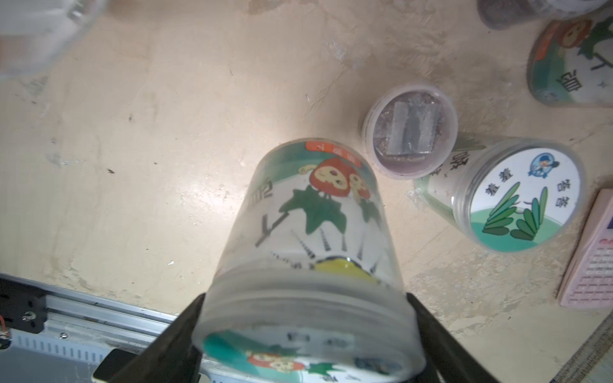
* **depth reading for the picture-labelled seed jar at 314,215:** 3 in.
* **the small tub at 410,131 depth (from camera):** 7 in.
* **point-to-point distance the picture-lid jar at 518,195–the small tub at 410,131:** 3 in.
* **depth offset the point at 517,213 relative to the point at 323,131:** -3 in.
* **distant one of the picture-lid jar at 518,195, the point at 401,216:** The point at 401,216.
